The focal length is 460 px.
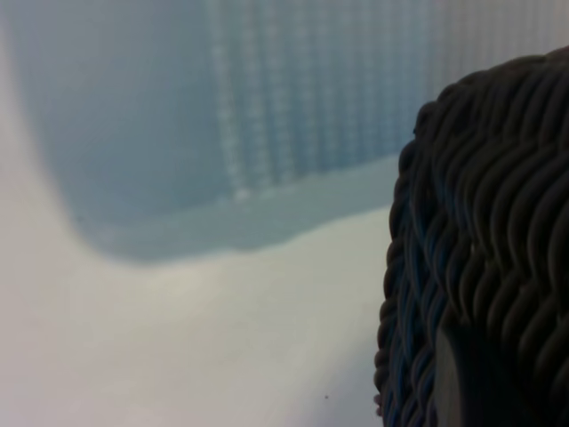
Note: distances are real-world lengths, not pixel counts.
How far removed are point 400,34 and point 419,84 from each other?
0.03m

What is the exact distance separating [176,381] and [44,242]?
110 millimetres

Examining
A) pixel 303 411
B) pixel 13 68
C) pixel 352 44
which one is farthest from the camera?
pixel 303 411

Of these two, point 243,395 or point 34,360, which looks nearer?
point 34,360

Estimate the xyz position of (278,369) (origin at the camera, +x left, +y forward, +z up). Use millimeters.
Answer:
(7, 294, -106)

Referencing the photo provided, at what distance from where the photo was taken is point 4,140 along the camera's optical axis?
0.18 m

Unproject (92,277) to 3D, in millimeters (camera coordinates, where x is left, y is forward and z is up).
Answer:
(93, 217, -35)

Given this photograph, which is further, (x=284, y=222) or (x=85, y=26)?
(x=284, y=222)

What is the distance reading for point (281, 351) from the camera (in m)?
0.29

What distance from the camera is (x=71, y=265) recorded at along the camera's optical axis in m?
0.21

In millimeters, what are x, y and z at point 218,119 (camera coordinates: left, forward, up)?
(34, 220, 40)

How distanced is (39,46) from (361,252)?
0.20 m

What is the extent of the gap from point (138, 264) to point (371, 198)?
13.9 centimetres

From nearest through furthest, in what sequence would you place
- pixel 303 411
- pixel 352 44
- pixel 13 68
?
pixel 13 68
pixel 352 44
pixel 303 411

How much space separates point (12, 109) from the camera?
0.586 ft

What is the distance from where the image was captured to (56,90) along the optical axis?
184mm

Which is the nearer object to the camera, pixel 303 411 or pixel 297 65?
pixel 297 65

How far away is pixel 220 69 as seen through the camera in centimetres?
21.0

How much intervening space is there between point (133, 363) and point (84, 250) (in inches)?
2.79

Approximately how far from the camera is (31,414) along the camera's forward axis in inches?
8.84

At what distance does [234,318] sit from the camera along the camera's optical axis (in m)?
0.26

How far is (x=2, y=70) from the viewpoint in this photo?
0.17 m

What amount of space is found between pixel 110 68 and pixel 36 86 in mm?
29
